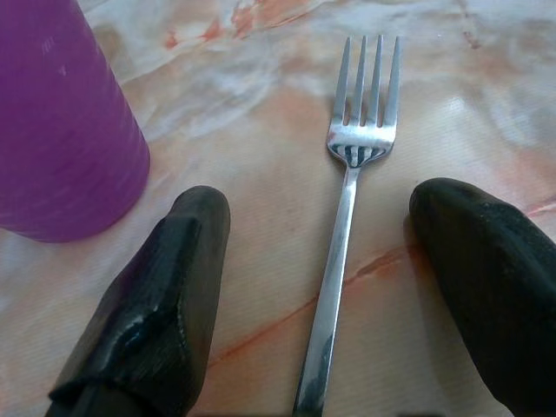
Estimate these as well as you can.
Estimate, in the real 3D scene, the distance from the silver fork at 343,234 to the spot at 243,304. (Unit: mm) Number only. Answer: 33
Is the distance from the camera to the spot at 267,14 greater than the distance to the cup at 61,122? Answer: yep
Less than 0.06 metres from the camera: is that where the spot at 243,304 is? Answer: nope
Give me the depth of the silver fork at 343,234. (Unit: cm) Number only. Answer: 9.8
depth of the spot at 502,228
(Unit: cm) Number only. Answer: 6.5
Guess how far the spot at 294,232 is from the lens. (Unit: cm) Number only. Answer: 10.2
